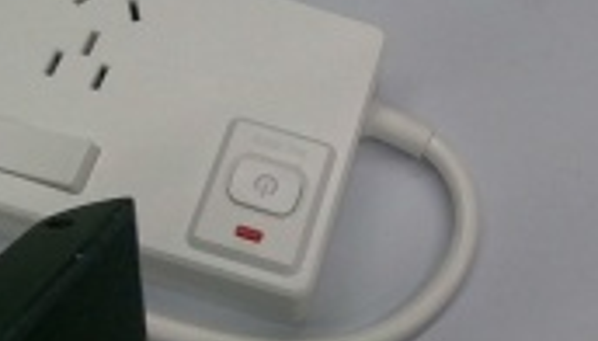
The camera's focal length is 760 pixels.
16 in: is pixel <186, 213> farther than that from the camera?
No
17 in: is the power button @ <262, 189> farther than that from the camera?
No
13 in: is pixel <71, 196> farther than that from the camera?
No
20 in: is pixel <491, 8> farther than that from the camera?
No
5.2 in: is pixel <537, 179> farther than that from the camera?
Yes
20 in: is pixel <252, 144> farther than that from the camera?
No
